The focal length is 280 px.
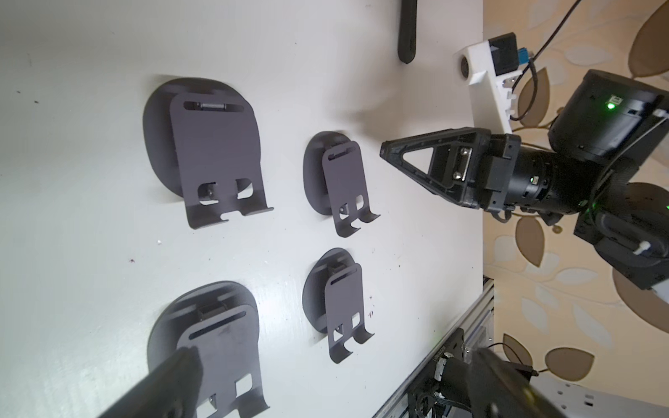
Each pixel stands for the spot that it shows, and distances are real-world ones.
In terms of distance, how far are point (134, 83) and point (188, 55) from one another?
42 millimetres

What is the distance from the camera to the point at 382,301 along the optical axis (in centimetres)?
38.2

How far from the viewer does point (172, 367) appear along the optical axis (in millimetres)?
82

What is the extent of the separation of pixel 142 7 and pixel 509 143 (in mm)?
296

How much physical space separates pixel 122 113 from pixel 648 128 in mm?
401

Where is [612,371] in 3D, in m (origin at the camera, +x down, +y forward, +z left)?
(0.319, 0.591, -0.581)

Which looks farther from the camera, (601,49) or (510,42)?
(601,49)

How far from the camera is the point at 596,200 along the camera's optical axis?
0.264 m

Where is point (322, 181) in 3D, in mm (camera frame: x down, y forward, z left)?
(-27, 293, 12)

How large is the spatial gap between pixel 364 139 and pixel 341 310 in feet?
0.605

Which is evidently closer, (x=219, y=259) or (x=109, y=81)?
(x=109, y=81)

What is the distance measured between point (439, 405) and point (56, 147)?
595 mm

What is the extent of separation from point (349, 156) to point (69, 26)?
22.5cm

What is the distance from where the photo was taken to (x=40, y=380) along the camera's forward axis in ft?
0.538

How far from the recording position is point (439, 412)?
502 millimetres

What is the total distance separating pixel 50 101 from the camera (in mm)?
157

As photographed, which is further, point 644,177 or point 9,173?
point 644,177

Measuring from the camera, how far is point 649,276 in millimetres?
243

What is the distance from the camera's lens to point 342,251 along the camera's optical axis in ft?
1.056

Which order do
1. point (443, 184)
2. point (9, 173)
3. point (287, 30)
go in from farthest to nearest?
point (443, 184) > point (287, 30) > point (9, 173)

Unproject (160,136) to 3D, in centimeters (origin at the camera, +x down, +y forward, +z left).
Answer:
(-4.7, 19.2, 11.9)

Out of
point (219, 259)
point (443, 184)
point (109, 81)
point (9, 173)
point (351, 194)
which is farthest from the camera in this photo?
point (351, 194)

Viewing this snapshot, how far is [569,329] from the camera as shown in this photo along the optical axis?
0.632 m
